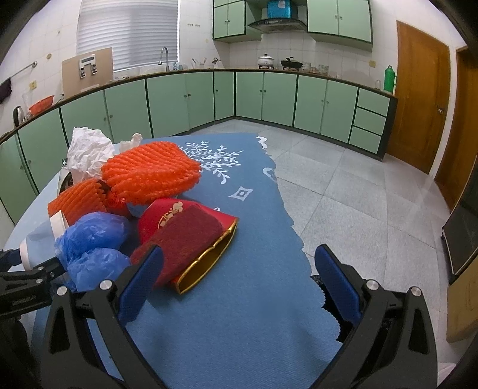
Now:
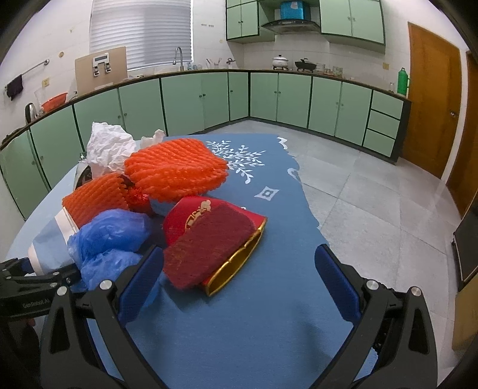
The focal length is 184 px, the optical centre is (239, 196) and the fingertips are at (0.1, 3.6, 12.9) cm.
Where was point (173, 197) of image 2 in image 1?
[146, 200]
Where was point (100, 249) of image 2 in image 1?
[84, 249]
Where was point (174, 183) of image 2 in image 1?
[146, 187]
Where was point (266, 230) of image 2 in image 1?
[238, 230]
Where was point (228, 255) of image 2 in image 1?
[196, 255]
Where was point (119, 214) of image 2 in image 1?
[100, 216]
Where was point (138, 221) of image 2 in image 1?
[118, 222]
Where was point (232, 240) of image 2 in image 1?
[201, 240]
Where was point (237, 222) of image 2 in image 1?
[205, 223]
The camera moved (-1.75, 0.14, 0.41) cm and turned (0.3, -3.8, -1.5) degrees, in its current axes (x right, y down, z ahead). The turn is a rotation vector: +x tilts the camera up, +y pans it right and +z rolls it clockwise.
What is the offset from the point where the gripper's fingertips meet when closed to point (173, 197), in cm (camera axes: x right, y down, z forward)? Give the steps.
Match in image 1: (146, 200)
Lens distortion: too large to triangulate
Depth: about 15.2 cm
Right of the camera: about -5.7 cm
Down from the camera: about 0.1 cm
Offset = (right, down, depth) - fingertips = (-5.7, 0.1, 15.2) - (0.1, 3.6, 12.9) = (-5.8, -3.5, 2.3) cm
If I closed now, would that point be between the fingertips? no
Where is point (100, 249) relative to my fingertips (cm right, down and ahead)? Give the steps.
Match in image 1: (84, 249)
Lens distortion: too large to triangulate
Depth: about 10.1 cm
Right of the camera: about -10.2 cm
Down from the camera: about 3.9 cm
Offset = (right, down, depth) - fingertips = (-10.2, 3.9, 10.1) - (0.1, 3.6, 12.9) = (-10.3, 0.3, -2.8) cm
If I closed now, would that point be between the fingertips? no
